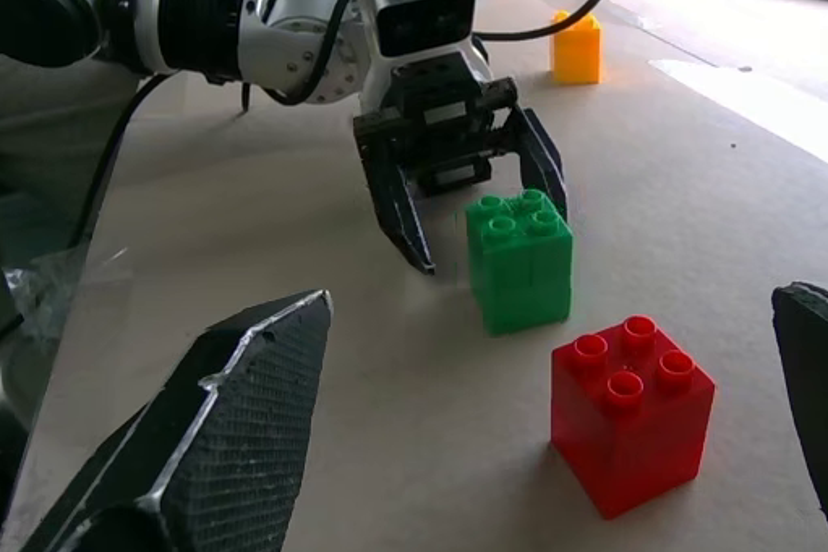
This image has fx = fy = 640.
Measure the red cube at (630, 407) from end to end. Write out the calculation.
Physical span ≈ 4.7 cm
Edges: (594, 333), (669, 487)
Span in the image = √((669 − 594)² + (487 − 333)²) = 171 px
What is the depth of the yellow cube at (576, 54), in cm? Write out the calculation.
Physical span ≈ 3.8 cm
Edges: (576, 25), (576, 83)
Span in the image = 83 − 25 = 58 px
Depth = focal length × physical span ÷ span in the image = 640 × 3.8 ÷ 58 = 41.9 cm
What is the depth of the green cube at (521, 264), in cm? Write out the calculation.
Physical span ≈ 4.6 cm
Edges: (512, 199), (531, 325)
Span in the image = √((531 − 512)² + (325 − 199)²) = 127 px
Depth = focal length × physical span ÷ span in the image = 640 × 4.6 ÷ 127 = 23.2 cm
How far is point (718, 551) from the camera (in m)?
0.160
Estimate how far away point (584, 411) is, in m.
0.164
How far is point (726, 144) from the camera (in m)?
0.344
